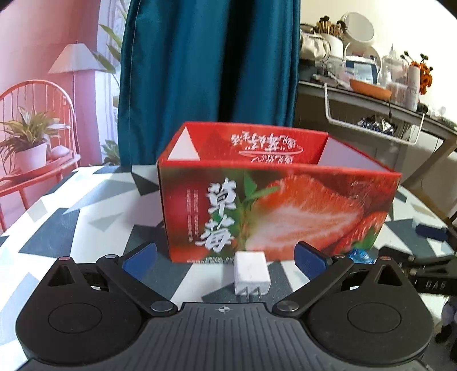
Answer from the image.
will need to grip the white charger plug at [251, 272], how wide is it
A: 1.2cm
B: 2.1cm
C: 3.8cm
C
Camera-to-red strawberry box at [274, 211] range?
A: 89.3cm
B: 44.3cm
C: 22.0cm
C
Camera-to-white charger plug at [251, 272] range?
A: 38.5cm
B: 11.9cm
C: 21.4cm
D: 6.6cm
C
